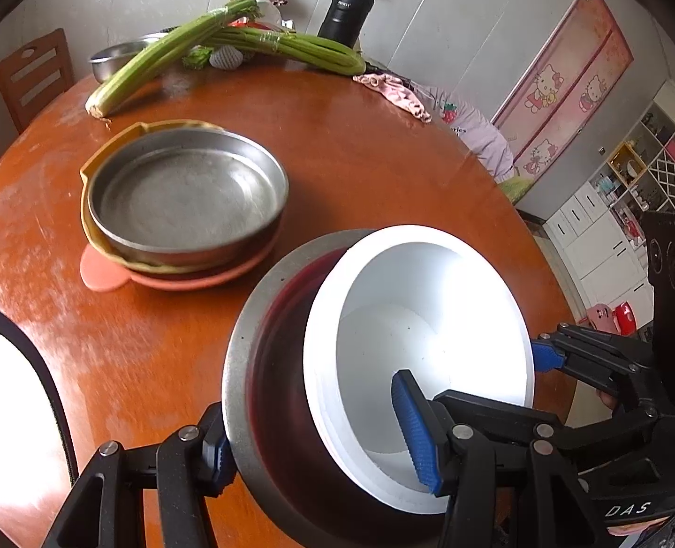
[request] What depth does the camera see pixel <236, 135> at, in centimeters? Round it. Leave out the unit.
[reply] 21
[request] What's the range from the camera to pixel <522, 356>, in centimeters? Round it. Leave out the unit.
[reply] 11
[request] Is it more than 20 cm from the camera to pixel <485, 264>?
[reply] nope
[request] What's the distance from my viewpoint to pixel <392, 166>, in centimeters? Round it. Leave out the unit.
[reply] 35
